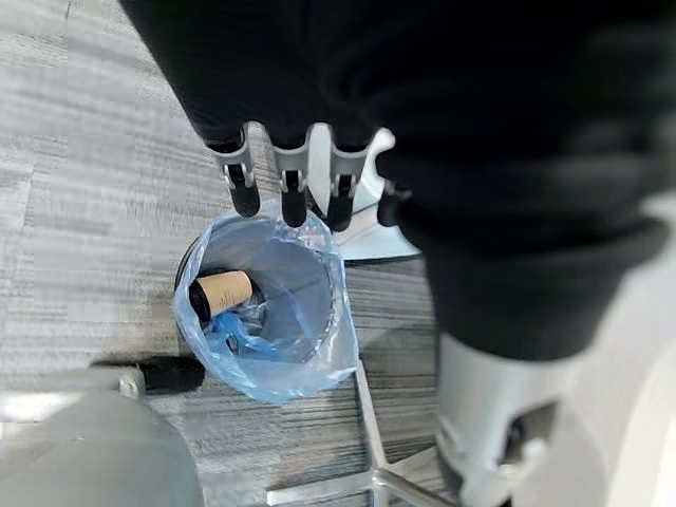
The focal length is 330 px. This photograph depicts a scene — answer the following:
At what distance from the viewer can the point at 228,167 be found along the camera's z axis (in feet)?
0.49

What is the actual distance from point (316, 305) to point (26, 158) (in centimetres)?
51.5

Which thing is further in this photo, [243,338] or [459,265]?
[243,338]

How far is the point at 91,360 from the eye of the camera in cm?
51.1

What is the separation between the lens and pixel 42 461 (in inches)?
6.79

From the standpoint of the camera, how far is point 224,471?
56.7 centimetres

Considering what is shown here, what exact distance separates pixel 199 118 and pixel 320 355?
1.259 ft

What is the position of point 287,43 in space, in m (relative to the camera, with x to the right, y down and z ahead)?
(-0.011, -0.044, 0.064)

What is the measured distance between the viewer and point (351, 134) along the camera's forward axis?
113 mm

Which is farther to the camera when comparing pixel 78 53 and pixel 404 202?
pixel 78 53

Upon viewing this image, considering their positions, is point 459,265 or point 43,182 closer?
point 459,265

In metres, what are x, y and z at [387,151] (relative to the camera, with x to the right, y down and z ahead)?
(0.008, -0.025, 0.067)

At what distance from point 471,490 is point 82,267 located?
0.63 meters

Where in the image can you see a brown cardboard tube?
(223, 293)

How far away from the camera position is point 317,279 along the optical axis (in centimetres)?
53.1

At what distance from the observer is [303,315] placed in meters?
0.56

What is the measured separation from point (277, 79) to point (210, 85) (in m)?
0.02

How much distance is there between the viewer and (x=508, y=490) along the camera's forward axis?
0.08m

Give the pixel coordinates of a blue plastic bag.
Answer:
(318,360)
